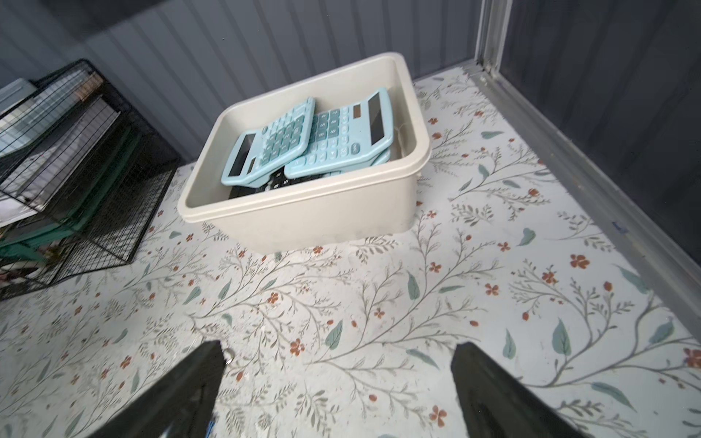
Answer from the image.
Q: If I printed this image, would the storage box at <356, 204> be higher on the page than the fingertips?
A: yes
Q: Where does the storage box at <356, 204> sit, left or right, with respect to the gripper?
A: right
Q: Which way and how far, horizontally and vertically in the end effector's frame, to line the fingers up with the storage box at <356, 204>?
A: right: 16 millimeters / down: 25 millimeters
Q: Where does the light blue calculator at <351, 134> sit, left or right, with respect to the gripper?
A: right
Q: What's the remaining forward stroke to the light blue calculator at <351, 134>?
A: 264 millimeters
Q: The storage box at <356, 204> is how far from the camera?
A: 273 millimeters
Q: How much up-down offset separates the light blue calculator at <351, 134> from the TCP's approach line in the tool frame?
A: up: 33 millimeters
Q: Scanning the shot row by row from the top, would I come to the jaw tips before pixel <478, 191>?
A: no
